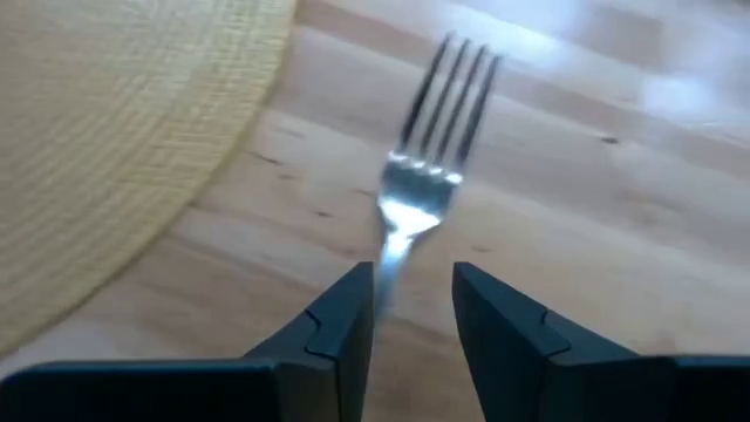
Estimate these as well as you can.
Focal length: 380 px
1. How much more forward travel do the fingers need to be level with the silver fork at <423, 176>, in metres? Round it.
0.04
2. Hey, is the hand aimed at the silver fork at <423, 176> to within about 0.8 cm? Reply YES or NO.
NO
